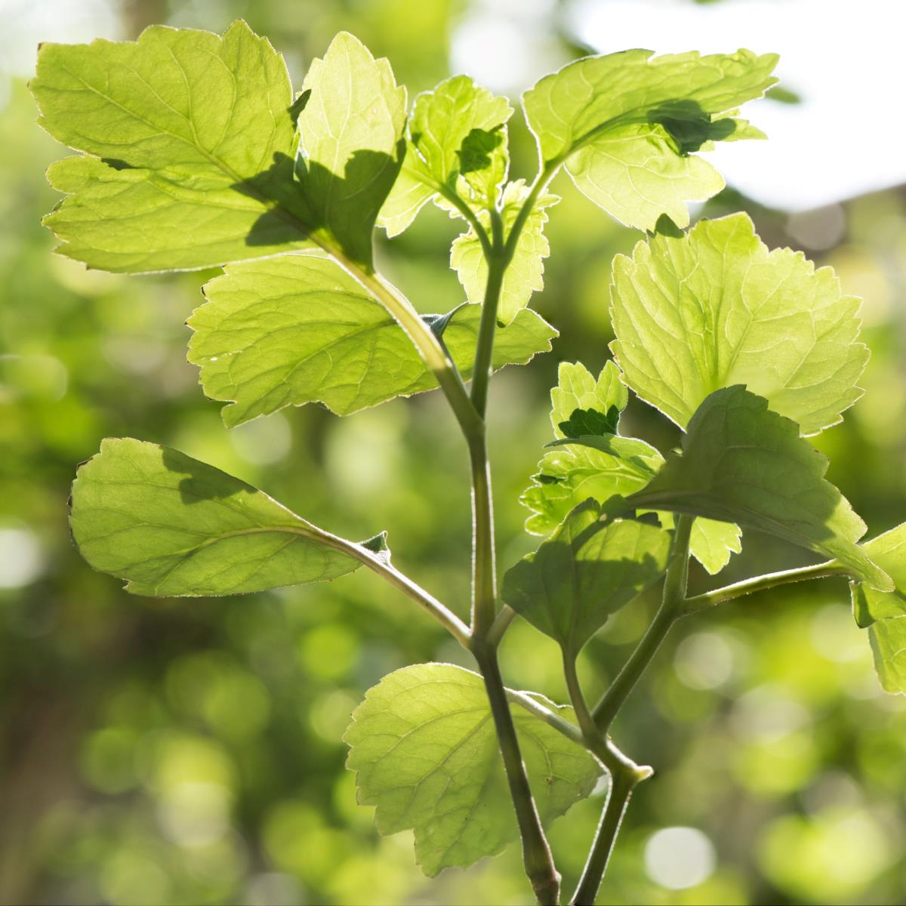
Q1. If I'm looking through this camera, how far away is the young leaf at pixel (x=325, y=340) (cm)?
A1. It's roughly 28.2 cm from the lens.

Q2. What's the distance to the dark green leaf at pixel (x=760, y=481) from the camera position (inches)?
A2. 9.4 in, roughly.

